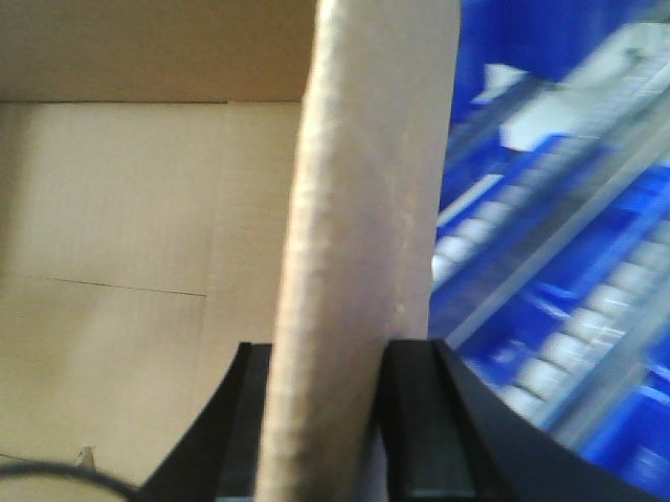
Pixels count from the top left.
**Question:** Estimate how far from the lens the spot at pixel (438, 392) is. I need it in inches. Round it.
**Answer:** Around 4 inches.

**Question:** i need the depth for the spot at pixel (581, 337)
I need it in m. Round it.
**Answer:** Around 0.48 metres.

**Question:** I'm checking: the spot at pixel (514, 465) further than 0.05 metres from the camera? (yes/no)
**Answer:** Yes.

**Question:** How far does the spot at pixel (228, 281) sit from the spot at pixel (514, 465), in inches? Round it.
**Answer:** Around 11 inches.

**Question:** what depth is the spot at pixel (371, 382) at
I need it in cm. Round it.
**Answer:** Around 10 centimetres.

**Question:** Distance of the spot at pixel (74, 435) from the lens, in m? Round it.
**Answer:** Around 0.35 metres.

